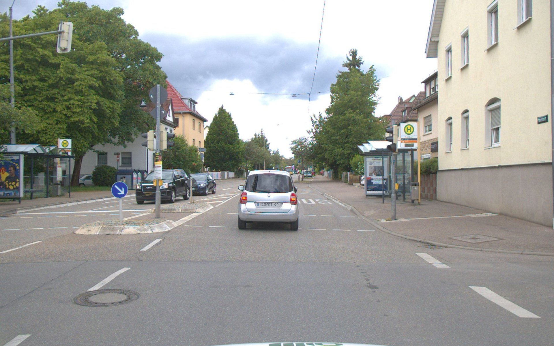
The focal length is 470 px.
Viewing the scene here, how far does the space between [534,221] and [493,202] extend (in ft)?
9.49

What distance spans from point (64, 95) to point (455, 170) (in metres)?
25.6

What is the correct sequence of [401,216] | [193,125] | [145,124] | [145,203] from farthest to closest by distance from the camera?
[193,125]
[145,124]
[145,203]
[401,216]

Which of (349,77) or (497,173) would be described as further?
(349,77)

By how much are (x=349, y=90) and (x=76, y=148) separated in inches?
1254

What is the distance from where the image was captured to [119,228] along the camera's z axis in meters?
11.6

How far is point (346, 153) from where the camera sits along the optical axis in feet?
180

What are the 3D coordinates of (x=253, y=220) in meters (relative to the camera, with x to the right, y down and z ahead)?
(-0.72, 1.23, 11.87)

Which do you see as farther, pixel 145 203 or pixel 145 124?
pixel 145 124

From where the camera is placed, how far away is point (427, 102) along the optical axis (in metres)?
37.3

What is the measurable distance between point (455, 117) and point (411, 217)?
6.22 m

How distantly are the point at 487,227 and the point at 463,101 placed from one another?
300 inches

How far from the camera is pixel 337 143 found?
2276 inches

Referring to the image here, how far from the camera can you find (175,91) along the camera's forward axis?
230 feet

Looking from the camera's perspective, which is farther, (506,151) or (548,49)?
(506,151)

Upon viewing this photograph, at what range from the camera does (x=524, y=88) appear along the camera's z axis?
44.1 ft

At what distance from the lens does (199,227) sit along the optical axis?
42.2 feet

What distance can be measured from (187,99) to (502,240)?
201ft

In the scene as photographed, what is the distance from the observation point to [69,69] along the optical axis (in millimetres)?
31997

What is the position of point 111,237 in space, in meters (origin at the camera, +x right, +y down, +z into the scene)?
(-4.04, 1.53, 11.09)

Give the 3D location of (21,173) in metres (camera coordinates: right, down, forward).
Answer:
(-12.64, 0.17, 22.66)

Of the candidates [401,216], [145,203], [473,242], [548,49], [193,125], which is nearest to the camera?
[473,242]

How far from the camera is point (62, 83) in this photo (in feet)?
106
